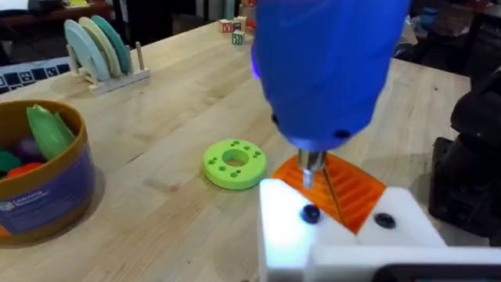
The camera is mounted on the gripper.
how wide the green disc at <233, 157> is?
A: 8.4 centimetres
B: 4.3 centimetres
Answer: A
